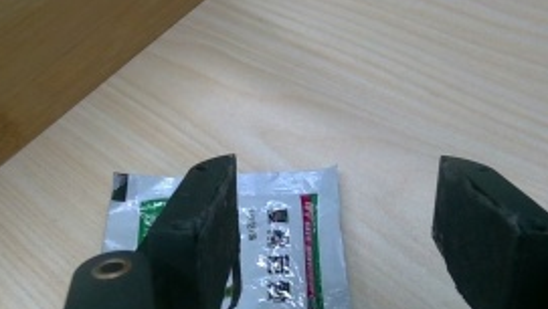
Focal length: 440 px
Prompt: For this image, is the camera closer to the silver tea sachet at column 292, row 271 or not, when compared with pixel column 57, row 152?
Response: yes

Prompt: In this picture, how far from the camera is pixel column 37, row 170? (in centimeters)
Response: 19.0

Prompt: What is the direct line distance between the silver tea sachet at column 292, row 271 and pixel column 37, row 170? (in centimeters)
Response: 12.1

Prompt: What's the distance to pixel column 67, row 140 from the camera position? (in centimeters)
Response: 19.8

